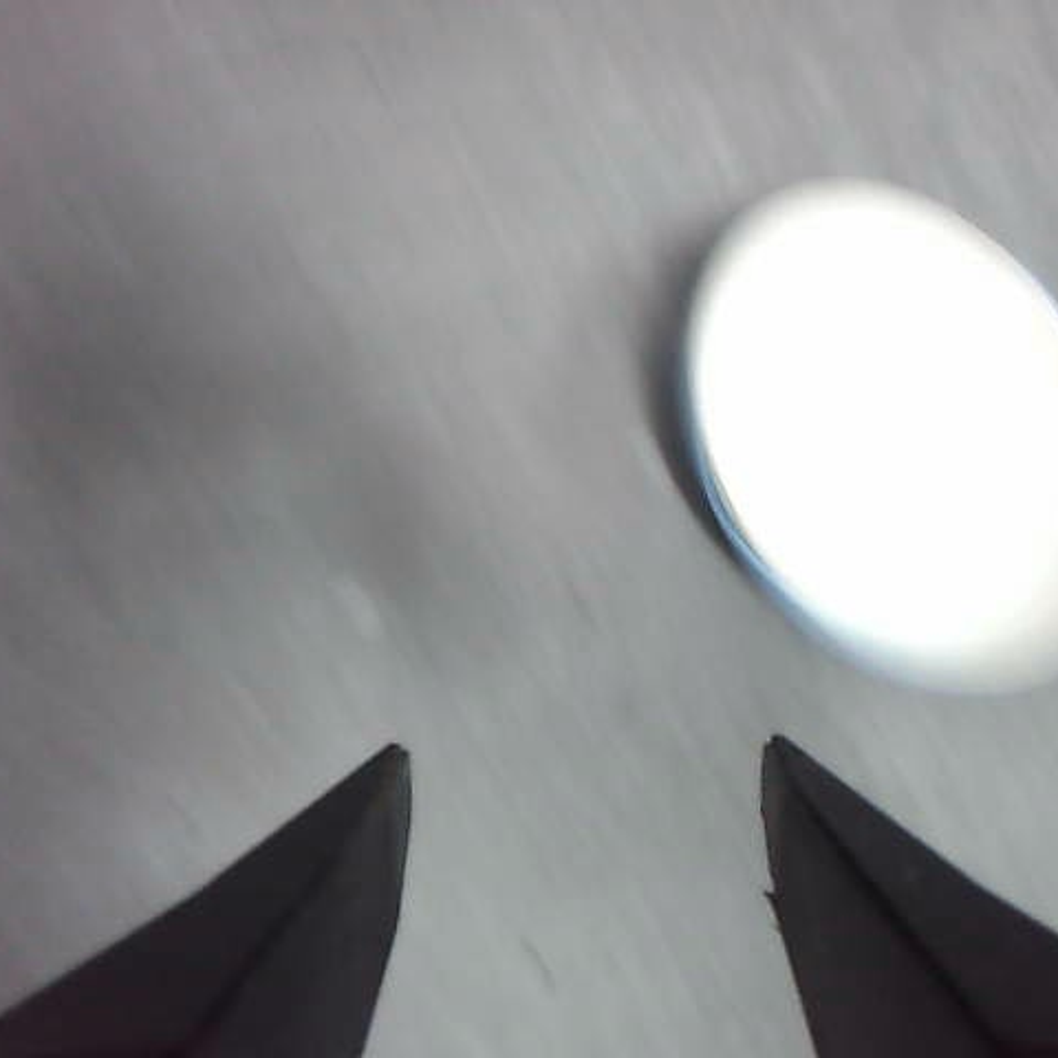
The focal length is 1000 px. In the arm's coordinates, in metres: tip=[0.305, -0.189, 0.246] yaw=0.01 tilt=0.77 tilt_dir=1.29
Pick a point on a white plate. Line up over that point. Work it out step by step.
White plate: pixel (915, 428)
Where the gripper would land: (410, 868)
Error right in the picture ≈ 0.205 m
Error up in the picture ≈ 0.181 m
Picture right, in the arm's axes = (cos(yaw), sin(yaw)) = (cos(0.01), sin(0.01)) = (1.000, 0.010)
Picture up, in the arm's axes = (-sin(yaw), cos(yaw)) = (-0.010, 1.000)
Move = error right × picture right + error up × picture up = 0.205 × (1.000, 0.010) + 0.181 × (-0.010, 1.000) = (0.203, 0.183) m
Goal = tip + move = (0.305, -0.189) + (0.203, 0.183) = (0.508, -0.006) m
Distance to move = √(0.203² + 0.183²) = 0.273 m
Lined up before the move (within 0.02 m)? 0.273 ≥ 0.02, so no
